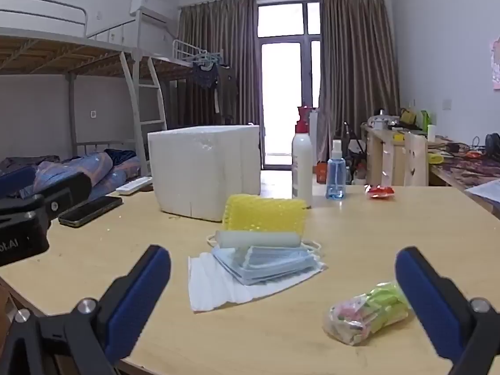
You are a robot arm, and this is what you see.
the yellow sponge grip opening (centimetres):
4.2
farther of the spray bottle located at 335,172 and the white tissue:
spray bottle
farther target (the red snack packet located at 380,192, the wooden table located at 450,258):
red snack packet
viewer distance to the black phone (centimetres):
46.6
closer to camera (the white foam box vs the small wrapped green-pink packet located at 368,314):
small wrapped green-pink packet
